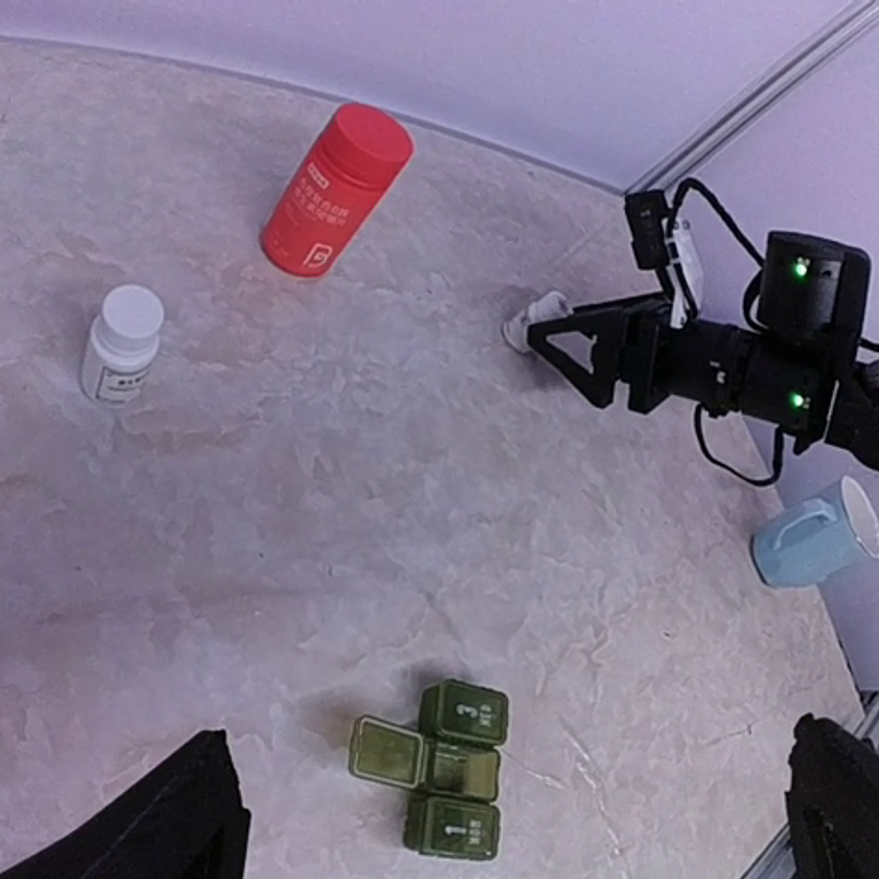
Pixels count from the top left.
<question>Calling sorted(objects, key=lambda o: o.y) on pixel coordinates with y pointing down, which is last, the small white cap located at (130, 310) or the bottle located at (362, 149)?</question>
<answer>the small white cap</answer>
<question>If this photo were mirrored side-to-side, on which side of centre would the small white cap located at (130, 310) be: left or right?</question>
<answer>right</answer>
